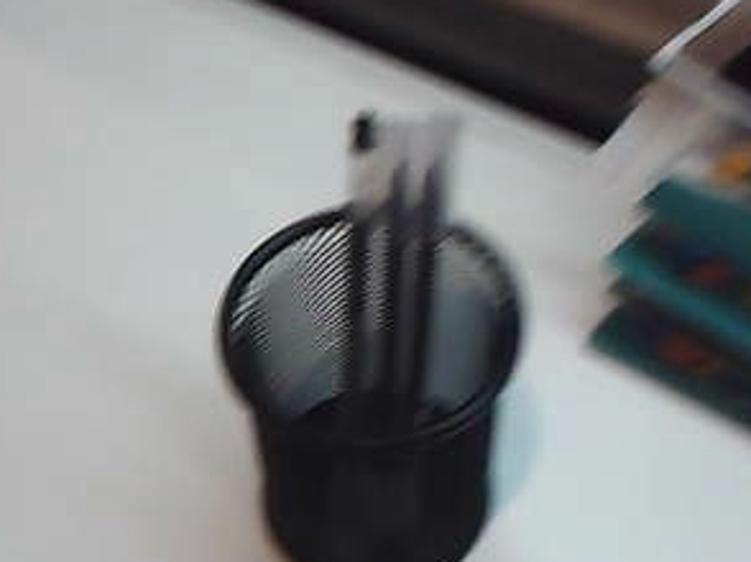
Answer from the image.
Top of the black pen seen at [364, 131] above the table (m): 0.124
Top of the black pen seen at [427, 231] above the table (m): 0.117
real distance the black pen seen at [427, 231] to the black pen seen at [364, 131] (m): 0.036
